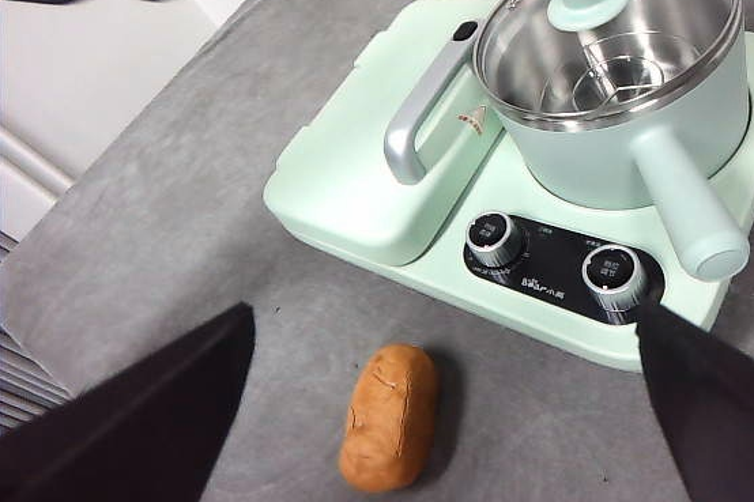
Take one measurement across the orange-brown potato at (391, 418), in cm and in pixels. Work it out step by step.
Real size ≈ 5.7 cm
Endpoints: (347, 409), (434, 427)
Apparent size = sqrt((434 - 347)^2 + (427 - 409)^2) = 89 px
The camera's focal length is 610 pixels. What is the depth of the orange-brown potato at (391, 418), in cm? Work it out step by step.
Distance from the camera = focal length * real size / apparent size = 610 * 5.7 / 89 = 39.1 cm
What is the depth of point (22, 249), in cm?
78.9
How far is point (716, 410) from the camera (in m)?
0.092
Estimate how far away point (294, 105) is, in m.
0.731
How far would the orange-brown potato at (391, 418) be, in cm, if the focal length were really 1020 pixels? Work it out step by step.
Distance from the camera = focal length * real size / apparent size = 1020 * 5.7 / 89 = 65.3 cm
